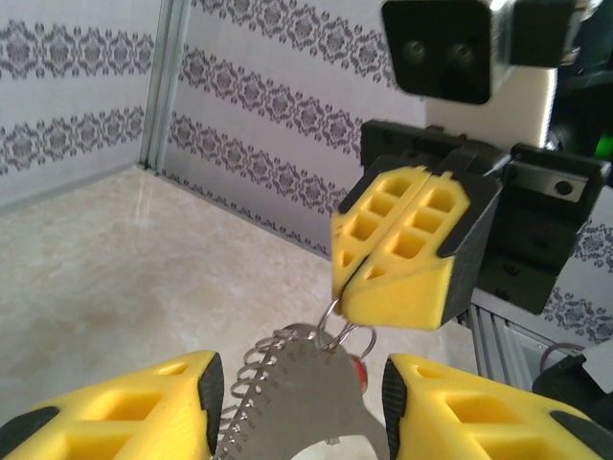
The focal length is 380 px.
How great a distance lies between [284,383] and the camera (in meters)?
0.150

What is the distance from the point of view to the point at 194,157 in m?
0.805

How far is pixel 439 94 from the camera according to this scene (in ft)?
0.487

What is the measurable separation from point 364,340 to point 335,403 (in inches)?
16.63

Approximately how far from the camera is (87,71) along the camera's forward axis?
58.6 cm

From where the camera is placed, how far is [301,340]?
0.479ft

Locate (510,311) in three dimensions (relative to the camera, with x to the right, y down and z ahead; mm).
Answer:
(406, 151, 719)

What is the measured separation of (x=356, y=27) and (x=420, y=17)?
1.812 feet

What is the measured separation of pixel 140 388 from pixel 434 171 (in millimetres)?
128

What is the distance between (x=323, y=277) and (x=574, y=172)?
51.6 cm

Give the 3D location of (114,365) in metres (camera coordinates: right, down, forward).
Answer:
(-0.192, 0.137, 0.387)

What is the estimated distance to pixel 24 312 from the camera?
0.401 metres

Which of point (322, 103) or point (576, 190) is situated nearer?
point (576, 190)

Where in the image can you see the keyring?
(287, 407)

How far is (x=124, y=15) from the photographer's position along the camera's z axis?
0.606 metres

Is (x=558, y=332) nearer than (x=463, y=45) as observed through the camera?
No

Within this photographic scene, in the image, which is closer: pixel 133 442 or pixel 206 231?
pixel 133 442

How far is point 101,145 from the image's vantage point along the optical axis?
0.683m
